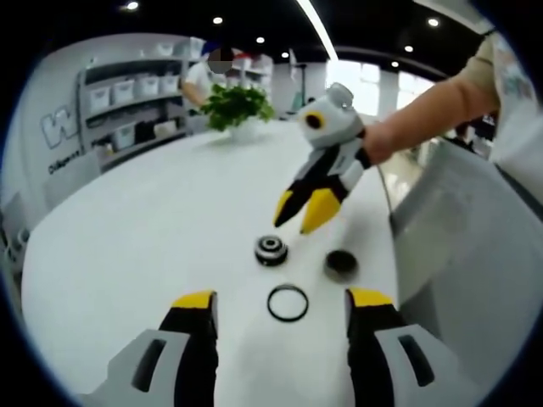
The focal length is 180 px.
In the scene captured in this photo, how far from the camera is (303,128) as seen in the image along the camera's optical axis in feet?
0.72

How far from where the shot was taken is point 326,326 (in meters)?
0.15

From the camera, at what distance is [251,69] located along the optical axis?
284.8cm

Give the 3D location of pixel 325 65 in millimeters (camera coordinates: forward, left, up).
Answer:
(3605, -1280, 3817)

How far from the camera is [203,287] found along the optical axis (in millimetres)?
186

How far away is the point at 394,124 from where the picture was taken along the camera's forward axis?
8.48 inches

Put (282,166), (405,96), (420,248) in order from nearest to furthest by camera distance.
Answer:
1. (420,248)
2. (282,166)
3. (405,96)

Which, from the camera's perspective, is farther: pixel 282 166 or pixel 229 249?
pixel 282 166

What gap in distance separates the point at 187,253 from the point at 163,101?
2662mm

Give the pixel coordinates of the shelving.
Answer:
(127,110)

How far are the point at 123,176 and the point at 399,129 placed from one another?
34.15 inches

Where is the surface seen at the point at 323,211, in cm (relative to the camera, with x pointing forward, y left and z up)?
(17.1, -4.5, -0.3)

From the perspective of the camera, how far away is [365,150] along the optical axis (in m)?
0.20

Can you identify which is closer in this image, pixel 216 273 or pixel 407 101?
pixel 216 273

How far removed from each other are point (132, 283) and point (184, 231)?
0.12m

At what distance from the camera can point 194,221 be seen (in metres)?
0.29

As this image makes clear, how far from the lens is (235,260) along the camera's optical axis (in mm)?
223

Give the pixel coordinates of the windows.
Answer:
(373, 85)

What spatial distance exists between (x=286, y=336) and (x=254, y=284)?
2.85 inches

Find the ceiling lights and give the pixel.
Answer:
(218, 19)
